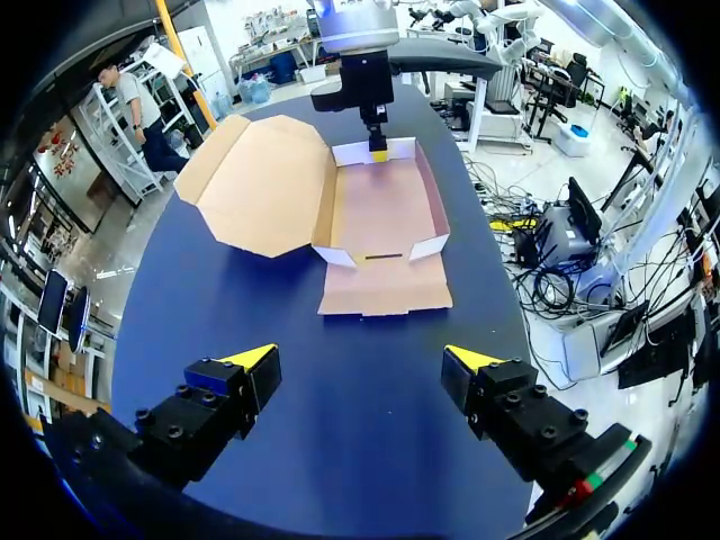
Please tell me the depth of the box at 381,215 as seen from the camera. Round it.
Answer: Maybe 31 cm.
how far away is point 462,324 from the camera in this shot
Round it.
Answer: Maybe 23 cm.
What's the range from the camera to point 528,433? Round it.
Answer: I'd estimate 4 cm.
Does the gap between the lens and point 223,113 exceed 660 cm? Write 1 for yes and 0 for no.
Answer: 0
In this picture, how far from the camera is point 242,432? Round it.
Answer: Estimated at 6 cm.
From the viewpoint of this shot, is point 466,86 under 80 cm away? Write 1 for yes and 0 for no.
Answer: 0
